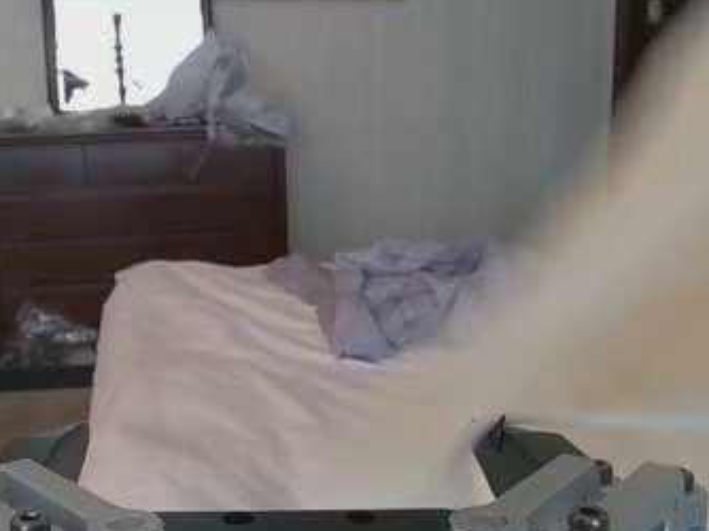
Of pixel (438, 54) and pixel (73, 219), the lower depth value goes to pixel (73, 219).
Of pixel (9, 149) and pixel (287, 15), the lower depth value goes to pixel (9, 149).
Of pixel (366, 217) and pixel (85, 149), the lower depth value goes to pixel (85, 149).
